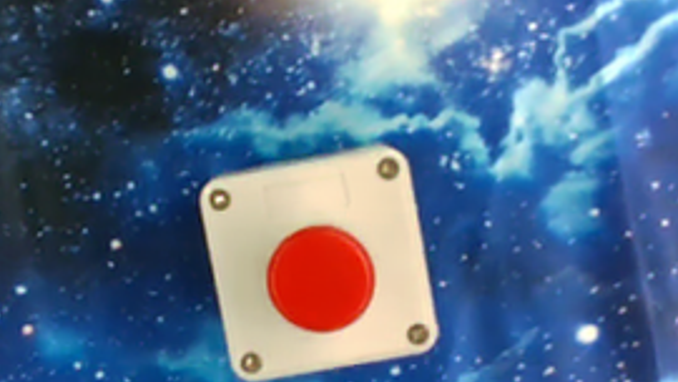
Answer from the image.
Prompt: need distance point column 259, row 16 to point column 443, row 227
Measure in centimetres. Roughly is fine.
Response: 11 centimetres

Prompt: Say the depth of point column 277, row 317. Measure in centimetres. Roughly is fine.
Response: 38 centimetres

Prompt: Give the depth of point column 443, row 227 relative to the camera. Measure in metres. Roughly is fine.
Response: 0.45 metres

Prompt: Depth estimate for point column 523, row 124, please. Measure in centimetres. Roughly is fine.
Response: 45 centimetres

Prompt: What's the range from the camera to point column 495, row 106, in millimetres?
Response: 451 millimetres

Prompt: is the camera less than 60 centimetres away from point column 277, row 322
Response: yes

